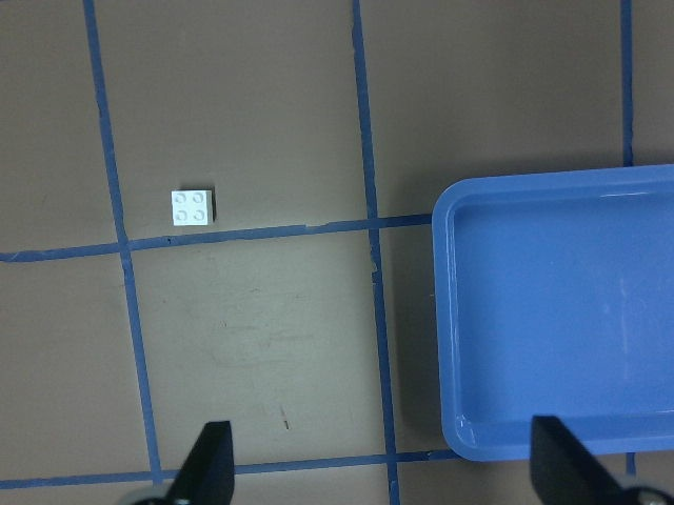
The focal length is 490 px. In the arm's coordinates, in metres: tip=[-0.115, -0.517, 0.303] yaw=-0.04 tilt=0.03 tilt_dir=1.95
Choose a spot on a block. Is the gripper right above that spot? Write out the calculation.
Block: at (193, 205)
Spot straight below the gripper: (358, 285)
Offset right in the image ≈ -0.151 m
Offset up in the image ≈ 0.079 m
Image right, in the arm's axes = (cos(yaw), sin(yaw)) = (cos(-0.04), sin(-0.04)) = (0.999, -0.040)
Image up, in the arm's axes = (-sin(yaw), cos(yaw)) = (0.040, 0.999)
Move = offset right * image right + offset up * image up = -0.151 * (0.999, -0.040) + 0.079 * (0.040, 0.999) = (-0.148, 0.085) m
Goal = tip + move = (-0.115, -0.517) + (-0.148, 0.085) = (-0.263, -0.432) m
Length of the move = sqrt((-0.148)^2 + 0.085^2) = 0.171 m
Lined up (within 0.02 m)? 0.171 >= 0.02, so no
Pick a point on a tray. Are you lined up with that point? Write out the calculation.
Tray: at (555, 262)
Spot straight below the gripper: (358, 285)
Offset right in the image ≈ 0.185 m
Offset up in the image ≈ 0.018 m
Image right, in the arm's axes = (cos(yaw), sin(yaw)) = (cos(-0.04), sin(-0.04)) = (0.999, -0.040)
Image up, in the arm's axes = (-sin(yaw), cos(yaw)) = (0.040, 0.999)
Move = offset right * image right + offset up * image up = 0.185 * (0.999, -0.040) + 0.018 * (0.040, 0.999) = (0.186, 0.011) m
Goal = tip + move = (-0.115, -0.517) + (0.186, 0.011) = (0.071, -0.506) m
Length of the move = sqrt(0.186^2 + 0.011^2) = 0.186 m
Lined up (within 0.02 m)? 0.186 >= 0.02, so no
